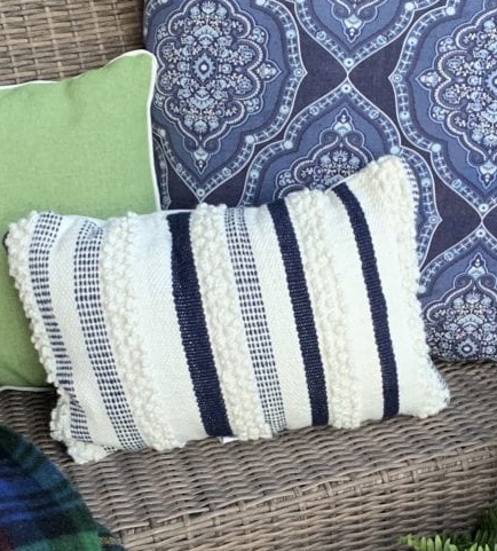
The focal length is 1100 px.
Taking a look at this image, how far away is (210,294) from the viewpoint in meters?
1.23

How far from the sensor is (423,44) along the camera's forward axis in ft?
4.48

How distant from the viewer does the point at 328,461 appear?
4.19 ft

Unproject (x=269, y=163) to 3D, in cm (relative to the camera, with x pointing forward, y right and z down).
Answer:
(140, 3, -14)

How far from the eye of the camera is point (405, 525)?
1294 mm

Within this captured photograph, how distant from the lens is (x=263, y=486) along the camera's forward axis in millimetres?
1243

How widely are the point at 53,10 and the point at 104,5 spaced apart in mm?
72

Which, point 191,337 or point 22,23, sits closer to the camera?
point 191,337

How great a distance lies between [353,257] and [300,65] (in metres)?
0.28

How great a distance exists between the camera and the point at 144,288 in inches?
48.5

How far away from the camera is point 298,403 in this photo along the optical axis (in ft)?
4.16

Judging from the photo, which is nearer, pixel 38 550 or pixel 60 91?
pixel 38 550

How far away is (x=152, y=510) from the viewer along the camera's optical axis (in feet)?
4.02

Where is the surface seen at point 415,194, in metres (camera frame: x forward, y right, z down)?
(1.36, 0.21, -0.10)

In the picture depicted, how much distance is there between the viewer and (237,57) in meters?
1.41

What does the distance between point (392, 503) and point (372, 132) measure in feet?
1.49

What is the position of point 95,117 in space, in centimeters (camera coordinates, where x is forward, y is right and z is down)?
(142, -19, -20)

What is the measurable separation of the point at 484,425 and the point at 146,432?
41cm

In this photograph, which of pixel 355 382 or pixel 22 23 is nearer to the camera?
pixel 355 382

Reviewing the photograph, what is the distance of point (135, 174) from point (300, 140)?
0.70ft

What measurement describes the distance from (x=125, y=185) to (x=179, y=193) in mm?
81
